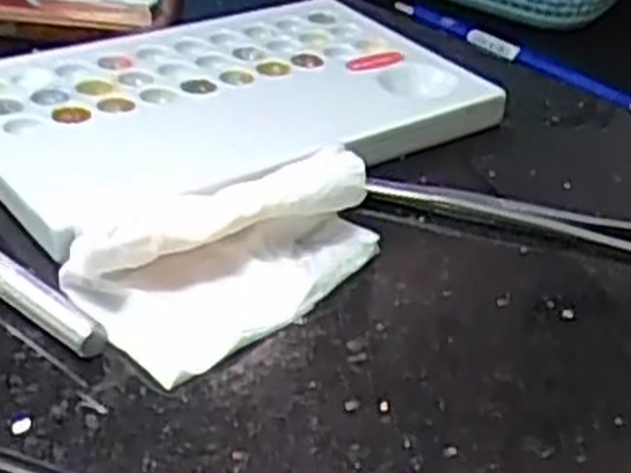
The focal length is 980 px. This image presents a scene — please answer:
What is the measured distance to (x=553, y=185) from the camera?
34.7cm

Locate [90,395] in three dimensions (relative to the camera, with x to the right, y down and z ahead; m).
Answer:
(-0.046, 0.032, 0.199)

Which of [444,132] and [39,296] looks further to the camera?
[444,132]

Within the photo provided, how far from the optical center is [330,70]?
31.8cm

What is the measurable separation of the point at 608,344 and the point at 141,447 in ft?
0.359

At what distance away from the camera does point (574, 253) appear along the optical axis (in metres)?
0.255

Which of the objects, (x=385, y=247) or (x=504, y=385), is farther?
(x=385, y=247)

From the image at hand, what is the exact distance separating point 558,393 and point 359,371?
0.142 ft

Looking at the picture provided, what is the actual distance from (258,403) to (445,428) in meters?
0.039

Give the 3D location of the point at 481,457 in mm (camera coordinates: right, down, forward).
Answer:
(33, 44, 191)

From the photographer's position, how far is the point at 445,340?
22.1 cm

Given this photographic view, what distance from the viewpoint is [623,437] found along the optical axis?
0.199m

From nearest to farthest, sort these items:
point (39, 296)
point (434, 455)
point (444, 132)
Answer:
point (434, 455), point (39, 296), point (444, 132)

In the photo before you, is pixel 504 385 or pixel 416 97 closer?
pixel 504 385

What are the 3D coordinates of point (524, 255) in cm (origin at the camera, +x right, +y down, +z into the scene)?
(5.5, 0.5, 25.4)

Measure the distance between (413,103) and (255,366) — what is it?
0.123 metres

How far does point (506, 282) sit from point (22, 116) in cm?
14.0

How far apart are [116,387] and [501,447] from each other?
3.12 inches

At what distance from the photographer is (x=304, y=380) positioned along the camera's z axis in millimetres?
207

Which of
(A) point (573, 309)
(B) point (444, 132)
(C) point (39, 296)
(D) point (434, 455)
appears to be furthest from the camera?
(B) point (444, 132)

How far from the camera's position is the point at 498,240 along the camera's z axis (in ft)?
0.859

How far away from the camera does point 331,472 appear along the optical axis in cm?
18.6

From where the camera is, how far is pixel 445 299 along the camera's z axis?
0.769ft
